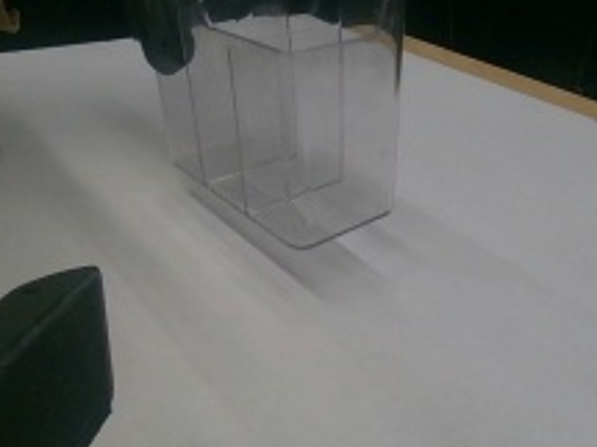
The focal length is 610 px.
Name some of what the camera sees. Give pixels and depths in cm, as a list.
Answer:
- box [292,101]: 23.7 cm

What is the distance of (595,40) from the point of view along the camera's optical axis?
1.817 metres

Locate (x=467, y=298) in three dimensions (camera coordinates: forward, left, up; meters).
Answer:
(0.280, -0.080, -0.035)

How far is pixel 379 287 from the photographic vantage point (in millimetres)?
285

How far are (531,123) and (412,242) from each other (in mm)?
212

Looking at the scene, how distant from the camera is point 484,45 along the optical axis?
162.6 cm

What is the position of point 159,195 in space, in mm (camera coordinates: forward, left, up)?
(355, 81, 16)

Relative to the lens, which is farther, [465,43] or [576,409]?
[465,43]

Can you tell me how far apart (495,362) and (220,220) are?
6.42 inches

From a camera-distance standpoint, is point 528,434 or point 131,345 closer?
point 528,434

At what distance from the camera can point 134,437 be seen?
0.678 feet

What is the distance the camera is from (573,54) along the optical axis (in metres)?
1.578

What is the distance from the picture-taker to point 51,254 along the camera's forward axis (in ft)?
0.987

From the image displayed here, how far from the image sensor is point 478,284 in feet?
0.948

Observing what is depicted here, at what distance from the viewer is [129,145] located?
0.414 metres

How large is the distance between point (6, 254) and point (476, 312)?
0.227 metres

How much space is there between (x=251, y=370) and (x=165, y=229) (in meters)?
0.115

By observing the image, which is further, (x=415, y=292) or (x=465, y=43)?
(x=465, y=43)
